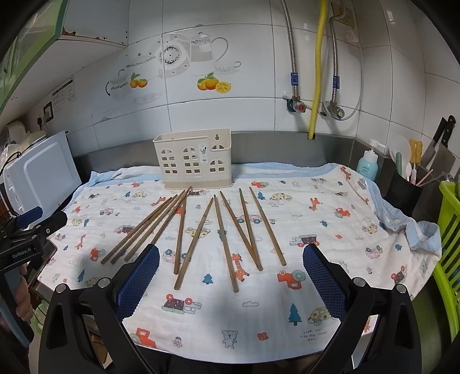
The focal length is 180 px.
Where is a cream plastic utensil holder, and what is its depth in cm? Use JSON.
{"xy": [195, 158], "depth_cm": 42.0}
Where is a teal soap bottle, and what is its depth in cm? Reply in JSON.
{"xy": [368, 168], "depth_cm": 38.4}
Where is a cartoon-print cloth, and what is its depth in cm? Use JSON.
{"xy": [277, 317], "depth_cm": 19.0}
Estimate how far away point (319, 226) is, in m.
0.326
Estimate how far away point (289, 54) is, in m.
0.381
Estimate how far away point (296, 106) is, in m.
0.411
